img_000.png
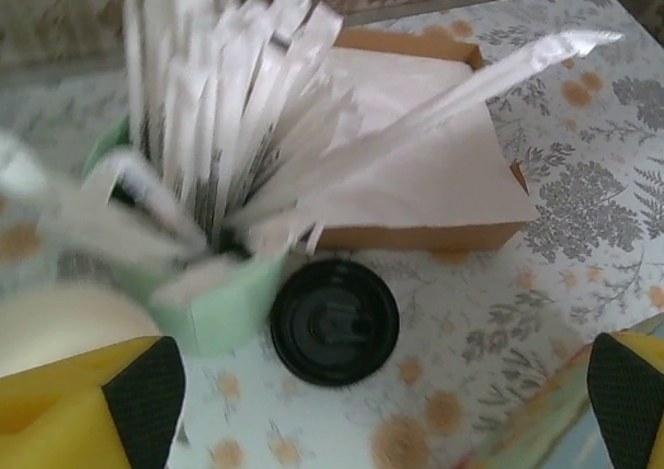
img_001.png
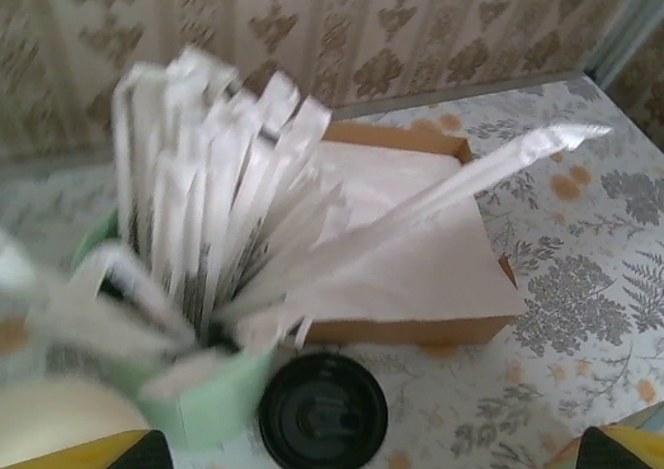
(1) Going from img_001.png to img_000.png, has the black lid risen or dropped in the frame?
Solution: risen
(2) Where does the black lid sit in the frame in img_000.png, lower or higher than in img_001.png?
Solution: higher
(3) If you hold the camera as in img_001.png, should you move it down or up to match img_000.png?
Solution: down
